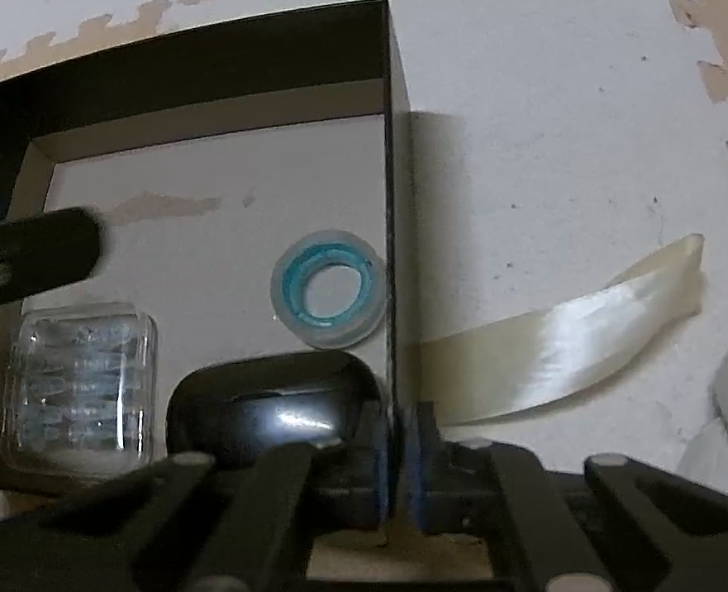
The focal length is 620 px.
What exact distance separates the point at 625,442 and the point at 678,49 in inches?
7.43

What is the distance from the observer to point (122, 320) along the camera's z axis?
0.798ft

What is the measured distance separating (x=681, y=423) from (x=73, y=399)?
23.7 cm

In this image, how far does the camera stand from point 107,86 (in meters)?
0.245

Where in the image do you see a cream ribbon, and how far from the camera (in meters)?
(564, 335), 0.203 meters

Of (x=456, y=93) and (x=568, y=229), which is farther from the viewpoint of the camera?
(x=456, y=93)

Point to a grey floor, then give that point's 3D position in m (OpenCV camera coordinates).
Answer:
(542,116), at (0.077, -0.078, 0.252)

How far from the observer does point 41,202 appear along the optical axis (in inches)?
11.20

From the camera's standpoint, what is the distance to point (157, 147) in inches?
11.10

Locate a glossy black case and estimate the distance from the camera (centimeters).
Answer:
(271, 405), 19.7 centimeters

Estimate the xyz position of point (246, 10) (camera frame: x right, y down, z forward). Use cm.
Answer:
(-6.7, -15.8, 31.2)

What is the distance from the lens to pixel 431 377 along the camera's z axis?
0.716 feet

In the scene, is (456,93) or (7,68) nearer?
(456,93)

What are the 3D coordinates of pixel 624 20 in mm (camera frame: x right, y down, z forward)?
(128, -136, 263)

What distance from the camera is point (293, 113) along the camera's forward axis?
10.32 inches

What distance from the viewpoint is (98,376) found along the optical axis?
234mm

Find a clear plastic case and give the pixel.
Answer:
(81, 389)

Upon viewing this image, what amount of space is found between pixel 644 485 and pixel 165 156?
0.849 feet

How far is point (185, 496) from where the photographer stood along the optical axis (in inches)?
3.07

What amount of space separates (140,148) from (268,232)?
0.296 ft

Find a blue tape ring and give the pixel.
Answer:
(329,289)
